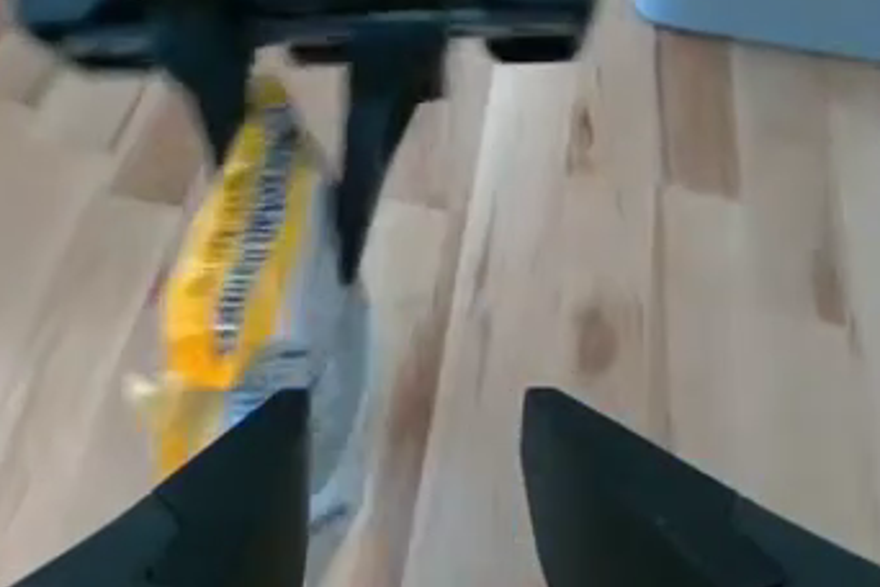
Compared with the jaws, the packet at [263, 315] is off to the left.
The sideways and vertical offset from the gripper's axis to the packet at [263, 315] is 3.5 centimetres left and 3.0 centimetres down.
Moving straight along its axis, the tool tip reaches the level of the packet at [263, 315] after 11.3 centimetres.
